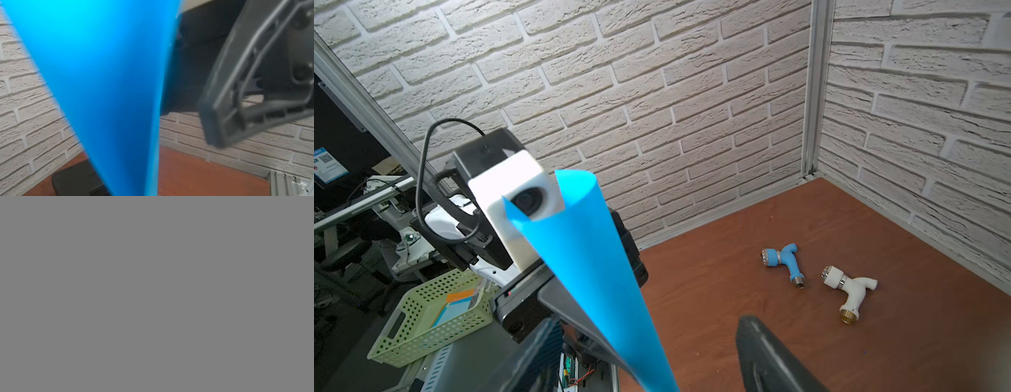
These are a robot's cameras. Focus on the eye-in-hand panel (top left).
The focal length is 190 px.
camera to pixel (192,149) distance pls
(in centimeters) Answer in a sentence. The camera sees pixel (192,149) at a depth of 82.7cm.
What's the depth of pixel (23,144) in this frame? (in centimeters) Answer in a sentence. The distance between the lens and pixel (23,144) is 60.4cm.
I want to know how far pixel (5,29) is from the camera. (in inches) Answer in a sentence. The distance from the camera to pixel (5,29) is 20.5in.
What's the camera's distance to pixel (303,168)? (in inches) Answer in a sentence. The range from the camera to pixel (303,168) is 26.5in.
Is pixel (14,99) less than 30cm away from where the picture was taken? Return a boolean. false
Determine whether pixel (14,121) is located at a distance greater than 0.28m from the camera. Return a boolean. true
